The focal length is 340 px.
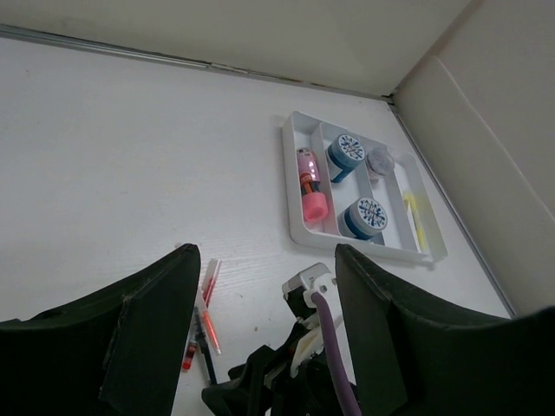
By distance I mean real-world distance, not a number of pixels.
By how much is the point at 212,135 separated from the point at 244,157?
6.4 cm

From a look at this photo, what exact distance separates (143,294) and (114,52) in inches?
24.14

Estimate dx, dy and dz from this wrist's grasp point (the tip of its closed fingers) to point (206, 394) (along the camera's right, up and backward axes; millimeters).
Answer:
(-63, -155, -168)

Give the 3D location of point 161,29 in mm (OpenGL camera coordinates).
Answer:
(-209, 323, -593)

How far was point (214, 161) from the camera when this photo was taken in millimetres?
548

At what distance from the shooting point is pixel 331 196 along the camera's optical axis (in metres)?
0.57

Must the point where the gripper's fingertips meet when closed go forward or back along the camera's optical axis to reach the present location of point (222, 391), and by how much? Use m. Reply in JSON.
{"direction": "forward", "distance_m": 0.148}

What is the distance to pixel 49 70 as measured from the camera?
1.626ft

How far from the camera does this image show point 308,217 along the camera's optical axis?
554mm

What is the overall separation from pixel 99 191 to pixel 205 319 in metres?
0.21

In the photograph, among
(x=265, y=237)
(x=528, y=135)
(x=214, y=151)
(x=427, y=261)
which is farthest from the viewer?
(x=528, y=135)

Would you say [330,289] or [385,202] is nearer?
[330,289]

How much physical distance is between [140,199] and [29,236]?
5.16 inches

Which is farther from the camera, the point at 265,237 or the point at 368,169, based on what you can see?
the point at 368,169

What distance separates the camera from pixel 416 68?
0.94m

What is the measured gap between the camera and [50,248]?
0.38 m

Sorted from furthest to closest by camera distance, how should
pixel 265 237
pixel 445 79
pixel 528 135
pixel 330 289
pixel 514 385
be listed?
1. pixel 445 79
2. pixel 528 135
3. pixel 265 237
4. pixel 330 289
5. pixel 514 385

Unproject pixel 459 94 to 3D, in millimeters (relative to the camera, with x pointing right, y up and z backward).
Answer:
(448, 297, -840)

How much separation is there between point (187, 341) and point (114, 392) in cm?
34.4

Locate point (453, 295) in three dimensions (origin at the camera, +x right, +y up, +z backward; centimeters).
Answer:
(33.7, -16.1, -65.1)

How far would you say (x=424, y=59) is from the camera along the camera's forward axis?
908 millimetres

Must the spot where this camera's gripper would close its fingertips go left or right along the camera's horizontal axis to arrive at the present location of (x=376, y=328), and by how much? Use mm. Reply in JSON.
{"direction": "right", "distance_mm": 30}

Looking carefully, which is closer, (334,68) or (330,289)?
(330,289)

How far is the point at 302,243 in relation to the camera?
1.771 feet

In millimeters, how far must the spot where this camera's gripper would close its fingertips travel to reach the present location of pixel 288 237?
391

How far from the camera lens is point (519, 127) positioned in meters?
0.73

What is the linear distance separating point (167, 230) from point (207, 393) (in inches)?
8.45
